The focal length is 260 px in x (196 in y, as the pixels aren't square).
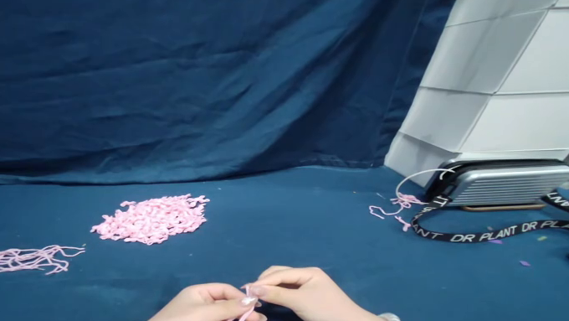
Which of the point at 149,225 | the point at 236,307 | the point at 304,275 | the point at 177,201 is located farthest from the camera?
the point at 177,201

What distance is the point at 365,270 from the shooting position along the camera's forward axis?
0.362 m

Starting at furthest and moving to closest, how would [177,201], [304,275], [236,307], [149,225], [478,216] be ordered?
1. [478,216]
2. [177,201]
3. [149,225]
4. [304,275]
5. [236,307]

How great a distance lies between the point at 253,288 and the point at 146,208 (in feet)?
1.120

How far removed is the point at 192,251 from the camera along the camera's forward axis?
0.368m

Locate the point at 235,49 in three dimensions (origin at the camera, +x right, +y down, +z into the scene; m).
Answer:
(-0.101, -0.276, 0.598)

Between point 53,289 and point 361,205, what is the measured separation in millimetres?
561

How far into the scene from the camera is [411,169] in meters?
0.744

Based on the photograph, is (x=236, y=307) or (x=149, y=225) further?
(x=149, y=225)

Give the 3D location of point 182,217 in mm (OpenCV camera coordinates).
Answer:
(-188, 134, 454)

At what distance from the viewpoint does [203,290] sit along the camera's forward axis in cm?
22.5

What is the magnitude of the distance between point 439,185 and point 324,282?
42.0 cm

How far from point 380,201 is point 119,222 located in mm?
531

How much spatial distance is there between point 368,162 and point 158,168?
1.844ft

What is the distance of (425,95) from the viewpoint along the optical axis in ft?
2.306

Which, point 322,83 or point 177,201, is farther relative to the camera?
point 322,83

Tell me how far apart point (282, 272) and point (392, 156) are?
64.9cm

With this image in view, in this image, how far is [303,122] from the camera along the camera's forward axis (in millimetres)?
700

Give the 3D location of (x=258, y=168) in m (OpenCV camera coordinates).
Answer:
(-0.069, 0.028, 0.703)

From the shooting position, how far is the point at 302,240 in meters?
0.427

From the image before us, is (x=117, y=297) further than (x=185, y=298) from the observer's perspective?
Yes

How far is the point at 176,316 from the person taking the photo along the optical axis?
184mm

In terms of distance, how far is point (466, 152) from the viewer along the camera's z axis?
0.592 meters
